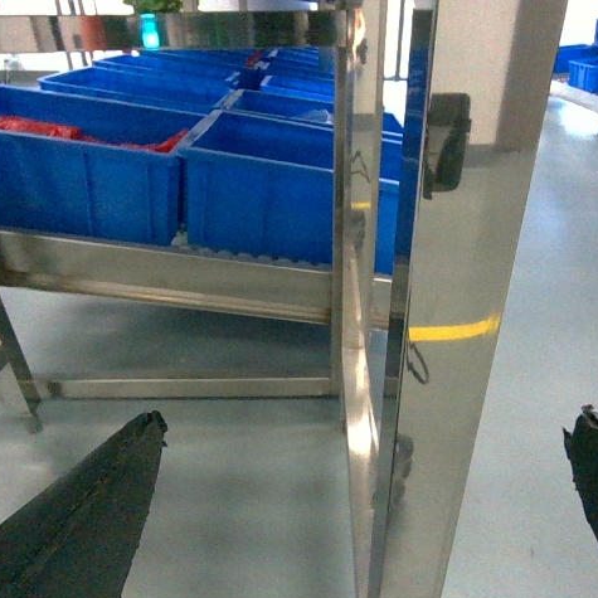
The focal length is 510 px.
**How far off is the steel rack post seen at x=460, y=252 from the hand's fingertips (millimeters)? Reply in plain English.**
I estimate 99 mm.

